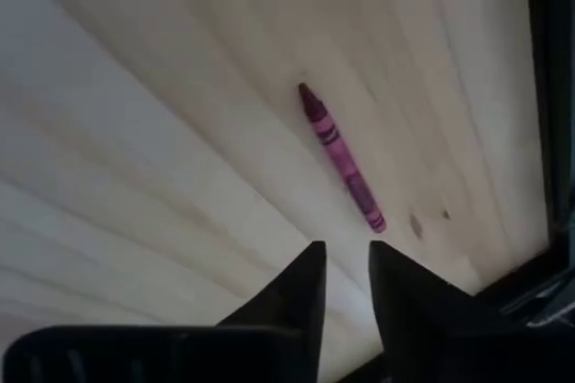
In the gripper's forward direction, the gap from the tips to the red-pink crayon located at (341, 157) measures 5.3 cm.
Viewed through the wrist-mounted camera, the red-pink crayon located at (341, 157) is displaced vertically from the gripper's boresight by 1.7 cm up.
